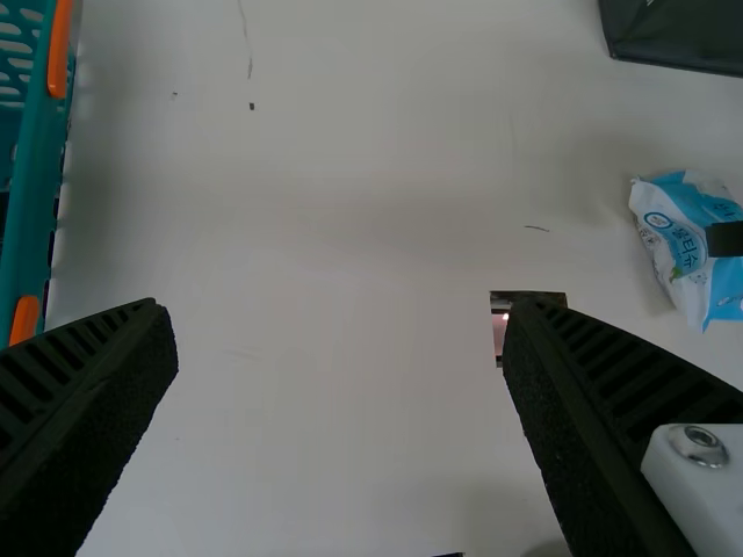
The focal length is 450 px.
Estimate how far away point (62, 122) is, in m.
0.307
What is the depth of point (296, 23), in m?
0.388
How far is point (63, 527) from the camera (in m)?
0.071
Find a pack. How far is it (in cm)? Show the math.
Position in the image: (685, 248)
Edges: (676, 170), (713, 320)
Span in pixels = √((713 - 676)² + (320 - 170)²) = 154 px
True span ≈ 13.5 cm
Distance from the camera = focal length · true span / span in pixels = 450 · 13.5 / 154 = 39.4 cm
